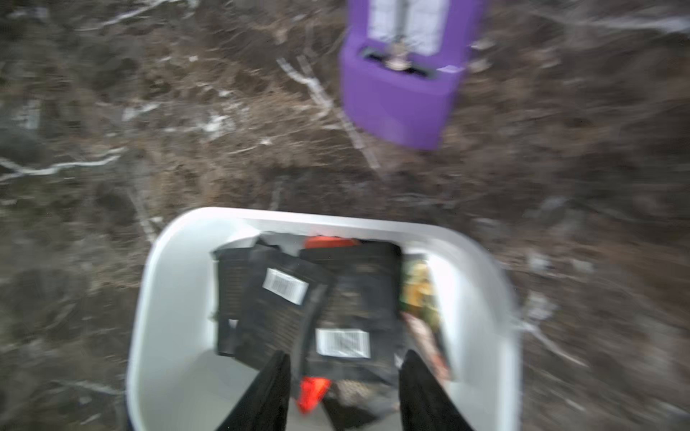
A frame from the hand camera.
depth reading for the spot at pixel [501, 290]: 5.3 inches
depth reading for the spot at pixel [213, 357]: 8.5 inches
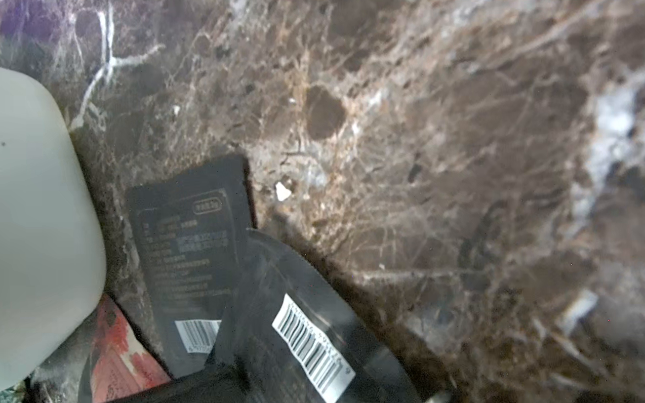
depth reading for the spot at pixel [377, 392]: 3.9 inches
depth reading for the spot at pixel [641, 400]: 2.4 inches
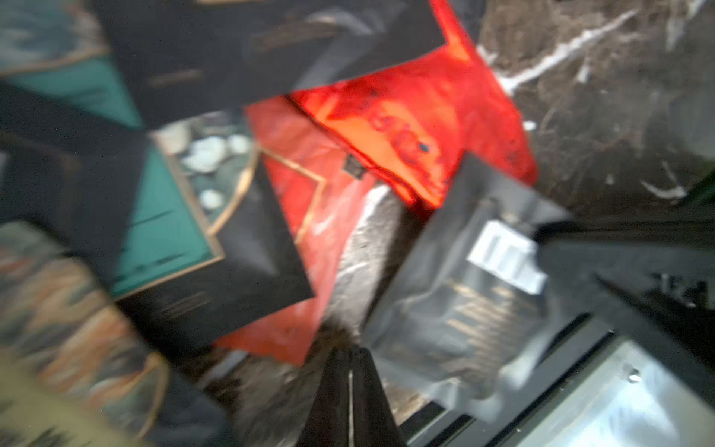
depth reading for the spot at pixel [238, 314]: 3.0 inches
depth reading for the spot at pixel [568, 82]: 4.6 inches
